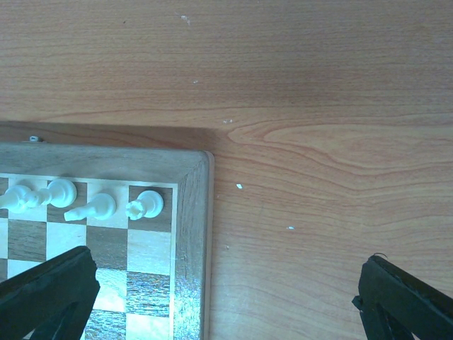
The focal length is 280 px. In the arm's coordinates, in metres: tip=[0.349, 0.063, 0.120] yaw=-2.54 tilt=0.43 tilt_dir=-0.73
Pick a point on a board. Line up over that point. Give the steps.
Board: pixel (148, 252)
Going straight down, the gripper lands at: (246, 211)
Gap right in the image: about -0.065 m
Gap up in the image: about -0.026 m
Image right, in the arm's axes = (cos(yaw), sin(yaw)) = (cos(-2.54), sin(-2.54)) = (-0.824, -0.566)
Image up, in the arm's axes = (-sin(yaw), cos(yaw)) = (0.566, -0.824)
Move = gap right * image right + gap up * image up = -0.065 * (-0.824, -0.566) + (-0.026) * (0.566, -0.824) = (0.039, 0.058) m
Target = tip + move = (0.349, 0.063) + (0.039, 0.058) = (0.388, 0.121) m
Distance to move = sqrt(0.039^2 + 0.058^2) = 0.070 m
Lined up before moving (within 0.02 m)? 0.070 >= 0.02, so no
